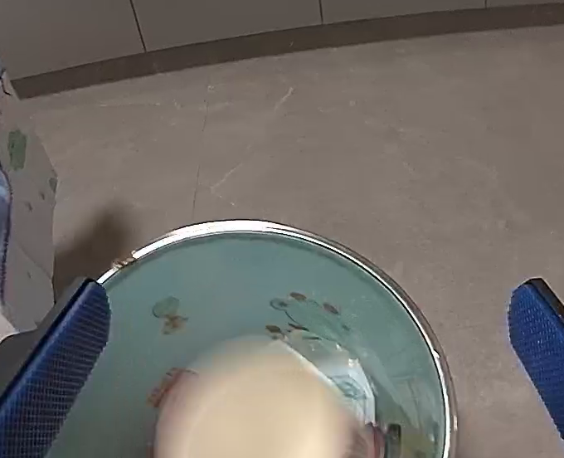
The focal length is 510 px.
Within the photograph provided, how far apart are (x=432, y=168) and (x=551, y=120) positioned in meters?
0.291

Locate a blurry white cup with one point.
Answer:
(247, 436)

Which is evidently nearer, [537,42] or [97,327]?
[97,327]

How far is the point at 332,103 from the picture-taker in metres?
1.033

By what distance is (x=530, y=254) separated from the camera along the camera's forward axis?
72.7 centimetres

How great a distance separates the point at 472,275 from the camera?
72.7cm

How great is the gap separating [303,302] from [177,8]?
0.924m

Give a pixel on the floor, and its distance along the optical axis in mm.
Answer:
(472, 161), 871 mm

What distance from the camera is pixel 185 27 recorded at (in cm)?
108.9

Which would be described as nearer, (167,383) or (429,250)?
(167,383)

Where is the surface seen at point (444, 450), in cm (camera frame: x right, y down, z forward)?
(7.0, 10.1, 20.6)

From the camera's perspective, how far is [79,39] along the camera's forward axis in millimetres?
1088

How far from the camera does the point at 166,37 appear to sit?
1.107 meters

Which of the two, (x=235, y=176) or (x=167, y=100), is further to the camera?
(x=167, y=100)

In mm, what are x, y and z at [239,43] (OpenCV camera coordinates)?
(-103, -430, 1140)

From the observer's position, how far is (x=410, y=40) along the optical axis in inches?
45.18

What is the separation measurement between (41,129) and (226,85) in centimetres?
47.0

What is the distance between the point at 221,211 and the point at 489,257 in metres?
0.450

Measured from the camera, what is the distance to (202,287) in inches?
12.68
